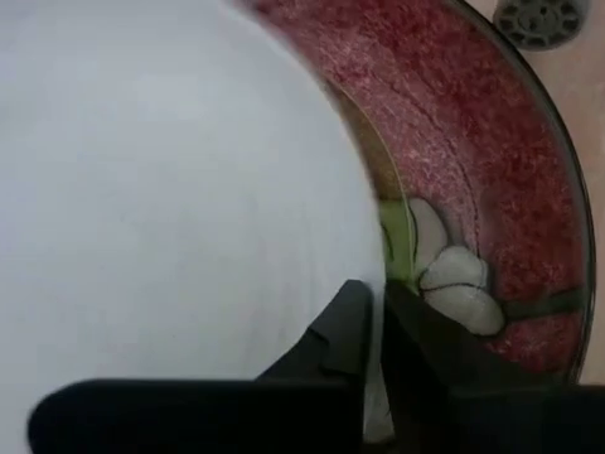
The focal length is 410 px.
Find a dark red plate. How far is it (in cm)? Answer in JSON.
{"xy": [443, 87], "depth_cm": 14.4}
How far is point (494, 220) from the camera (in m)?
0.136
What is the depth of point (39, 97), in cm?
14.1
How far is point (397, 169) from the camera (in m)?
0.148
